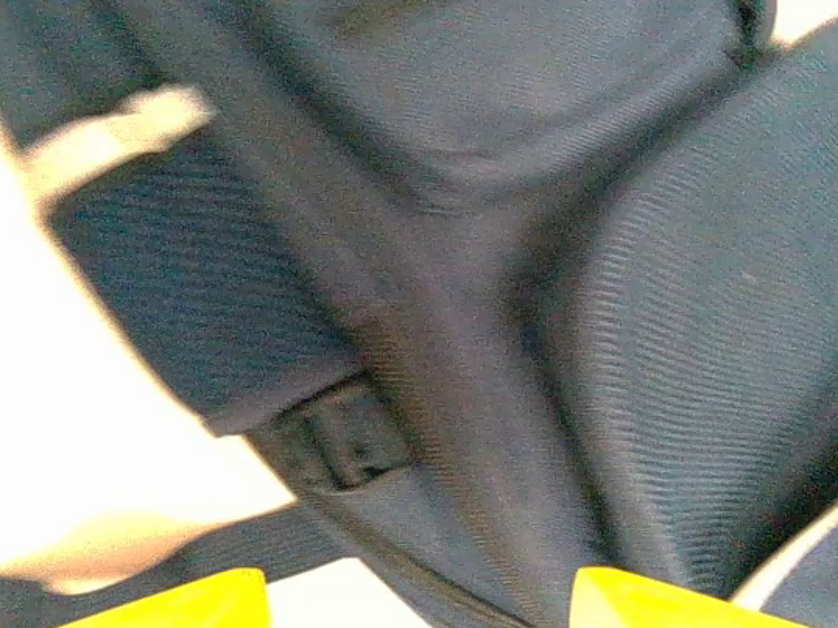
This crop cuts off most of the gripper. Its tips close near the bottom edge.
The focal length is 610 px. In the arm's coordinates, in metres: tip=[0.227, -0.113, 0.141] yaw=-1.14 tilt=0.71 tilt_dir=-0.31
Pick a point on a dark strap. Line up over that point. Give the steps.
Dark strap: at (282, 543)
Going straight down, the gripper lands at: (231, 495)
Error right in the image: about 0.014 m
Error up in the image: about -0.017 m
Image right, in the arm's axes = (cos(yaw), sin(yaw)) = (cos(-1.14), sin(-1.14)) = (0.418, -0.909)
Image up, in the arm's axes = (-sin(yaw), cos(yaw)) = (0.909, 0.418)
Move = error right * image right + error up * image up = 0.014 * (0.418, -0.909) + (-0.017) * (0.909, 0.418) = (-0.010, -0.020) m
Goal = tip + move = (0.227, -0.113) + (-0.010, -0.020) = (0.217, -0.133) m
Distance to move = sqrt((-0.010)^2 + (-0.020)^2) = 0.022 m
Lined up before moving (within 0.02 m)? 0.022 >= 0.02, so no
